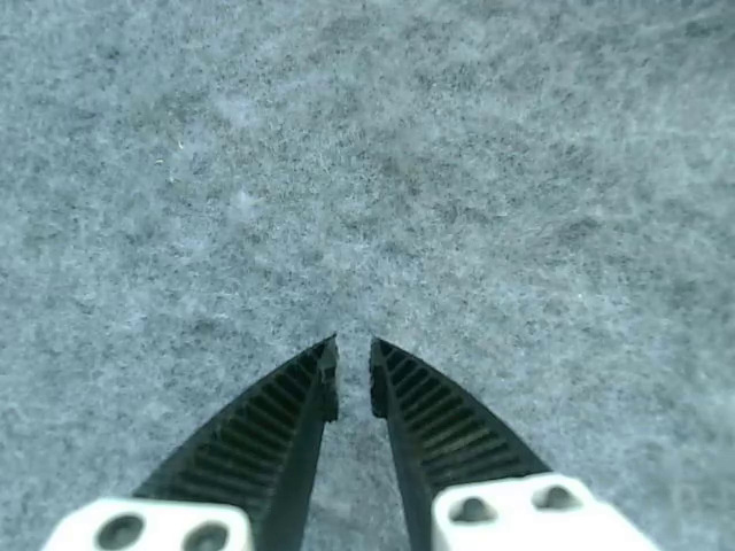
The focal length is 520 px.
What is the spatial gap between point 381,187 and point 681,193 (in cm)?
7.4

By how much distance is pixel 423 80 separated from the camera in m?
0.14

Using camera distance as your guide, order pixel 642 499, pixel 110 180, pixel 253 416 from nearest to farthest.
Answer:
pixel 253 416 < pixel 642 499 < pixel 110 180

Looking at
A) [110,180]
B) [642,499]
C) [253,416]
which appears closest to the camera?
[253,416]

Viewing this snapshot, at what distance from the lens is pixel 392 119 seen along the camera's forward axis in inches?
5.39

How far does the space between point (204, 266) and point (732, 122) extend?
138mm

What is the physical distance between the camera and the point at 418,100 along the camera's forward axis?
13.6cm

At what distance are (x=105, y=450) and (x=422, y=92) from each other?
0.13 meters

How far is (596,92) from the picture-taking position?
130 mm

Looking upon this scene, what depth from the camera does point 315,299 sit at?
0.447 ft

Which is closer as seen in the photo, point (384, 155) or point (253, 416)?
point (253, 416)

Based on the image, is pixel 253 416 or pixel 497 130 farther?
pixel 497 130

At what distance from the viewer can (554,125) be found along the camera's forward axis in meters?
0.13

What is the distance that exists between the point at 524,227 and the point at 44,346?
13.3 centimetres

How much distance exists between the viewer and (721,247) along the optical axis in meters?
0.13

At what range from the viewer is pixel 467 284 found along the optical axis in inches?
5.23

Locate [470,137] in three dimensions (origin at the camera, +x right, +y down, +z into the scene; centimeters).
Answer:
(2.7, -3.6, 13.5)

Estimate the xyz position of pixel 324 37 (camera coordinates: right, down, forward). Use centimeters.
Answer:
(-1.2, -6.4, 13.9)

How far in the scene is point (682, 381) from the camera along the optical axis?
4.95 inches

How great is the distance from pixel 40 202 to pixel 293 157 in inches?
2.88

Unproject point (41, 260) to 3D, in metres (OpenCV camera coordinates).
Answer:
(-0.091, -0.005, 0.145)

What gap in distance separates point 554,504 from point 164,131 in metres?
0.13
